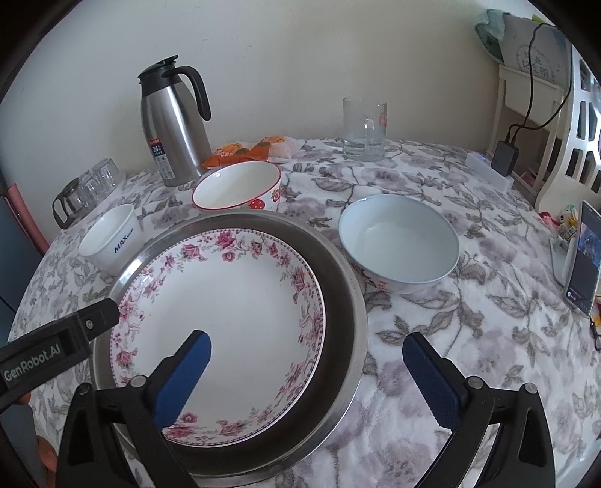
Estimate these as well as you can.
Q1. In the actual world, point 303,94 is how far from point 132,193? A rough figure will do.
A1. About 19 inches apart.

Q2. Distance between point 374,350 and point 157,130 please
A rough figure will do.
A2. Roughly 19 inches.

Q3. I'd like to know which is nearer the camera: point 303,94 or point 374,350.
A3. It's point 374,350.

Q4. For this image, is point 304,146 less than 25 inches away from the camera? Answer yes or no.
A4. Yes.

